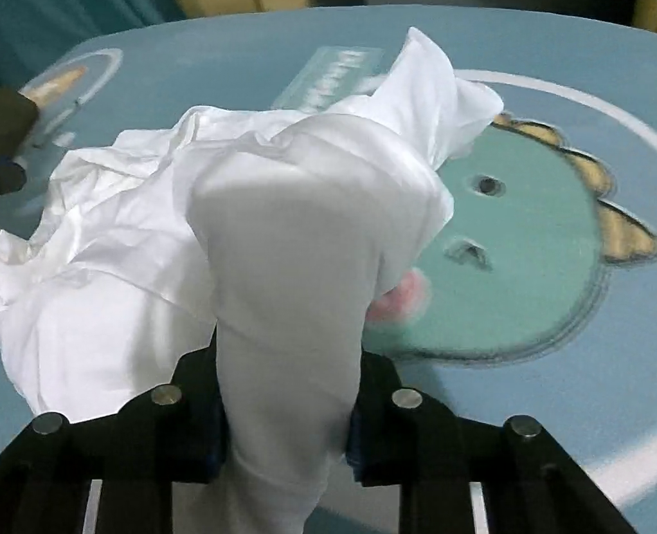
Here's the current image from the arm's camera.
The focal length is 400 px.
[request] Give the depth of the spot at (x=511, y=139) relative to the camera.
[reply] 22.9 centimetres
[request] Give me the depth of the spot at (x=563, y=288).
[reply] 17.5 centimetres
[request] What is the true 3D distance from the spot at (x=93, y=80) to the garment @ (x=288, y=246)?
[reply] 52.4 centimetres
[request] farther from camera: the spot at (x=93, y=80) or the garment @ (x=288, y=246)?
[reply] The spot at (x=93, y=80)
[request] What is the depth value of the spot at (x=224, y=399)?
[reply] 8.5 centimetres
[request] Is the distance from the camera to the spot at (x=314, y=367) greater than the distance to the spot at (x=493, y=294)? True or false?
[reply] False
[request] I'm checking: the spot at (x=512, y=17) further than 70 centimetres from the camera? True or false?
[reply] False
